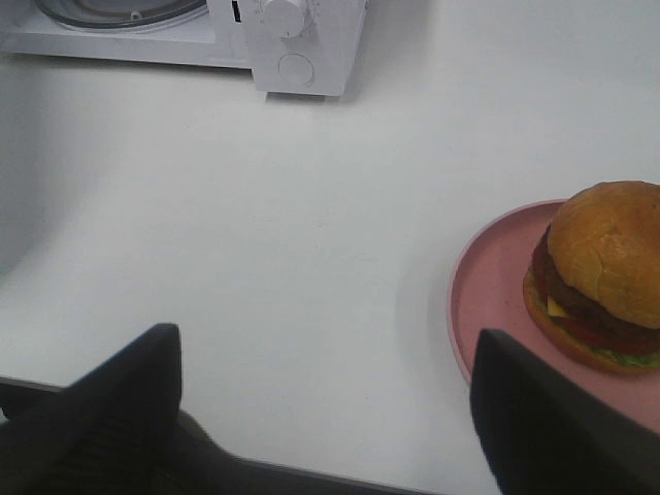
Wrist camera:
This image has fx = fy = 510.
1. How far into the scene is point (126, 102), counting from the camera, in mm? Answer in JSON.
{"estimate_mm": 554}
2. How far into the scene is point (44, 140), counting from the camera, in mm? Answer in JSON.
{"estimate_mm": 523}
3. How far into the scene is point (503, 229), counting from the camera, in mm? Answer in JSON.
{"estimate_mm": 395}
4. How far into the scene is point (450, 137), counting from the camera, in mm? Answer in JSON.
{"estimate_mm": 494}
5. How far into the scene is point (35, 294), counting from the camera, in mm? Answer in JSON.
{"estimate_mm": 413}
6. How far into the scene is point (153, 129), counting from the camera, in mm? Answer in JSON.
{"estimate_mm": 526}
